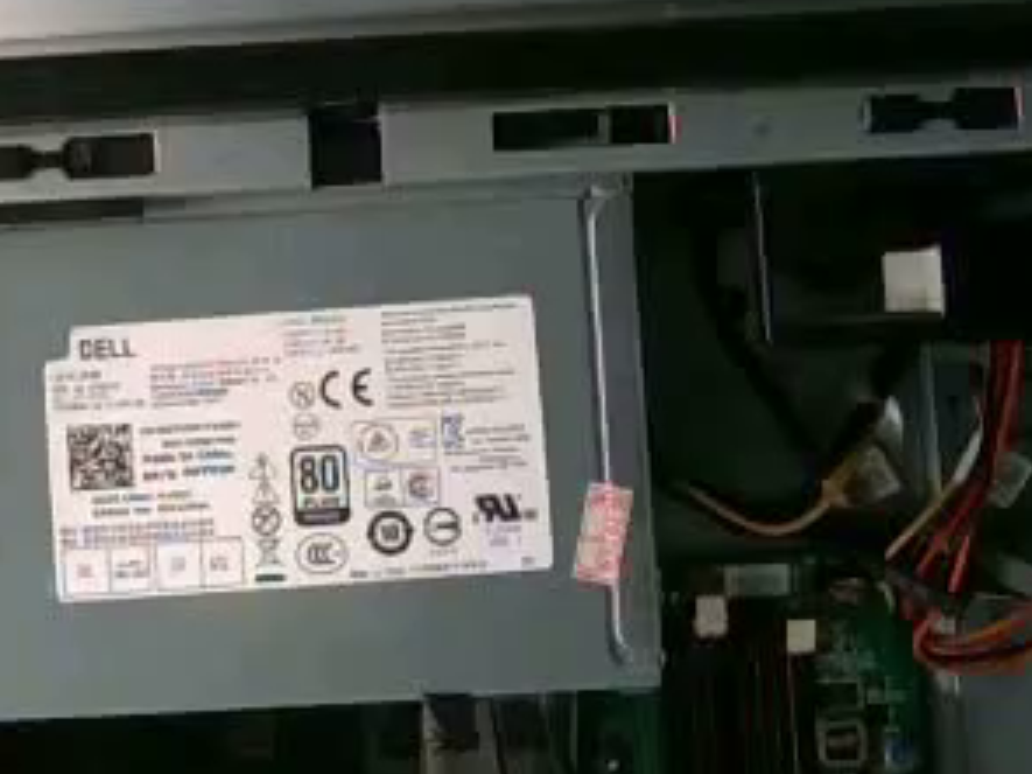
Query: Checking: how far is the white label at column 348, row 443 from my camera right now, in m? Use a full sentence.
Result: The camera is separated from the white label at column 348, row 443 by 0.217 meters.
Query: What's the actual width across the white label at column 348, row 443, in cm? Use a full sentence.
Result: Measured across, the white label at column 348, row 443 comes to 4.2 centimeters.
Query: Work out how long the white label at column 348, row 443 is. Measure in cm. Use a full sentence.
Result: The overall length of the white label at column 348, row 443 works out to 7.7 centimeters.
